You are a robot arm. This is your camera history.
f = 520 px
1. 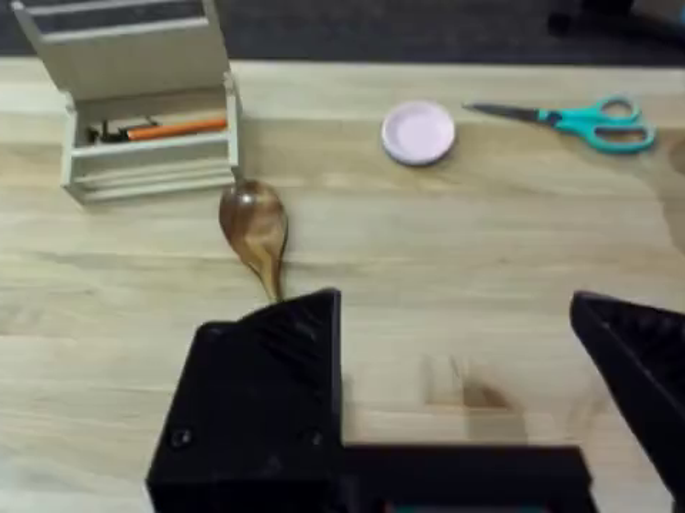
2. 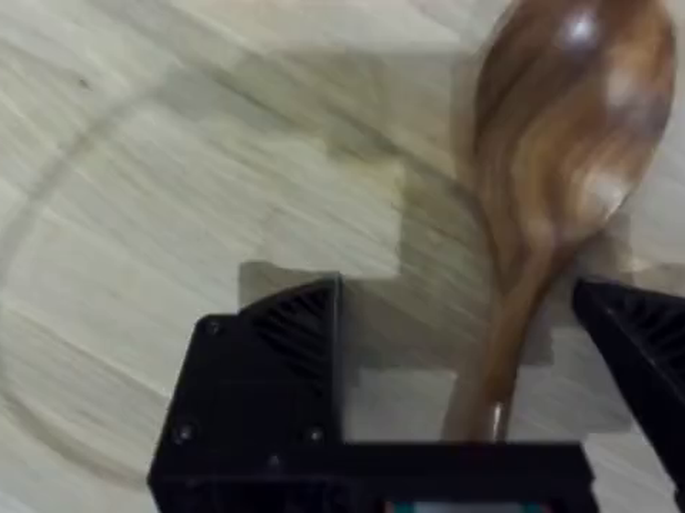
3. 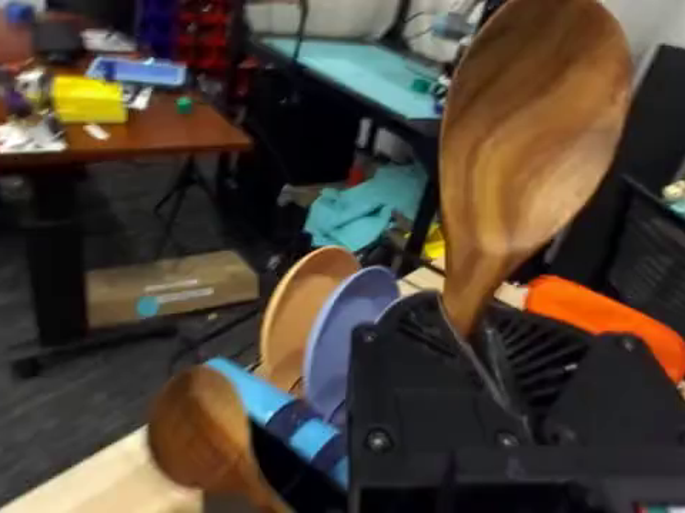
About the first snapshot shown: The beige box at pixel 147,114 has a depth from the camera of 0.607 meters.
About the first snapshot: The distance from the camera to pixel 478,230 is 0.546 meters.
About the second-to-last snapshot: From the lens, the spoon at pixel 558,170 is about 0.188 meters away.
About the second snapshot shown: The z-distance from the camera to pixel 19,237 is 0.207 meters.
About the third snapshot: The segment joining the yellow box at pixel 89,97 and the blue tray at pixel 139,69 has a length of 0.435 meters.
